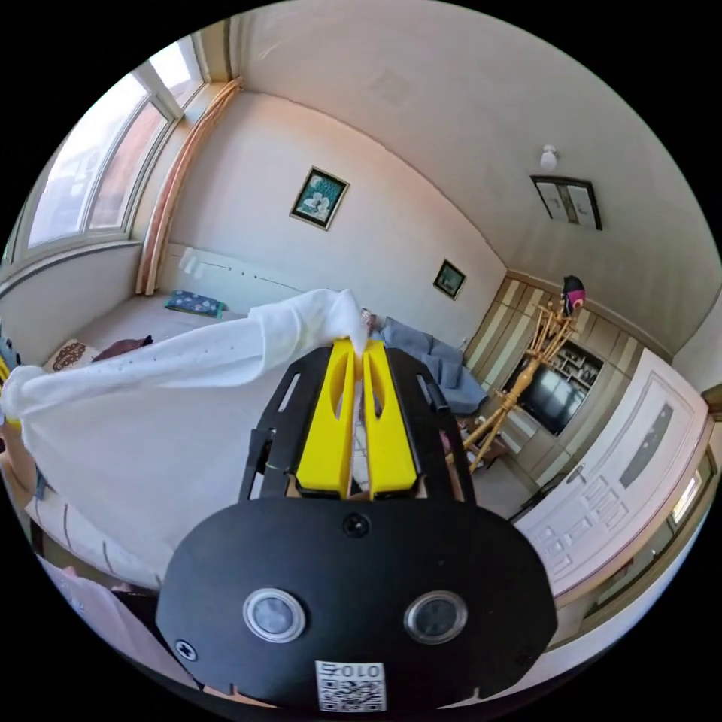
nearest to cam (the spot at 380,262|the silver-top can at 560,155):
Silver-top can not found
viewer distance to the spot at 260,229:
174 cm
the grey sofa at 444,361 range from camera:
303 cm
